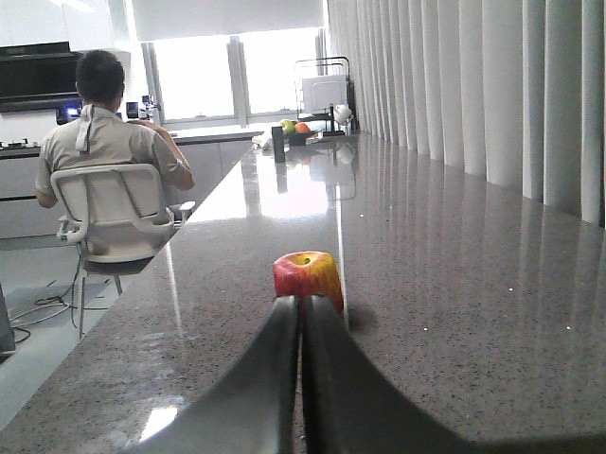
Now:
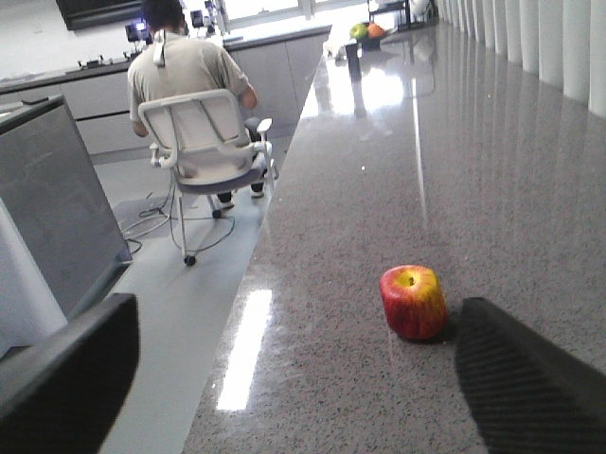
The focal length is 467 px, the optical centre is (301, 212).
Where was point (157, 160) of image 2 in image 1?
[64, 233]
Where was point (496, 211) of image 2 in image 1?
[401, 239]
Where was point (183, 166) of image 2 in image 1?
[92, 243]
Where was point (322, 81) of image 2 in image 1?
[248, 161]
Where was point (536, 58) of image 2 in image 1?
[441, 149]
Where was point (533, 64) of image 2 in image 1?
[439, 154]
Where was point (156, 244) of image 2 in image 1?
[48, 334]
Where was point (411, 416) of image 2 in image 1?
hidden
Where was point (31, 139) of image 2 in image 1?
out of view
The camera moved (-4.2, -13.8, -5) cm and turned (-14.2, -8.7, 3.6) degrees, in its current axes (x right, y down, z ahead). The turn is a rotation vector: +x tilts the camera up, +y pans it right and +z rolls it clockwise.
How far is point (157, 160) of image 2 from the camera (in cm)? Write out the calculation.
Match in image 1: (64, 233)
Lens distortion: small
With the camera's turn undone = (64, 233) rotated by (14.2, 8.7, -3.6) degrees = (143, 130)
Shift in y = 130 − 160 = -30 px
Pixels from centre = 130 − 212 = -82 px
Depth = (focal length × move down − pixels from centre × move ahead) / shift = (467 × (-13.8) − (-82) × (-5)) / (-30) = (-6444.6 − 410) / (-30) = -6854.6 / (-30) = 228.5 cm
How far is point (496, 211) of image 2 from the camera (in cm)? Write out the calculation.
Match in image 1: (401, 239)
Lens distortion: small
With the camera's turn undone = (401, 239) rotated by (14.2, 8.7, -3.6) degrees = (479, 111)
Shift in y = 111 − 211 = -100 px
Pixels from centre = 111 − 212 = -101 px
Depth = (focal length × move down − pixels from centre × move ahead) / shift = (467 × (-13.8) − (-101) × (-5)) / (-100) = (-6444.6 − 505) / (-100) = -6949.6 / (-100) = 69.5 cm
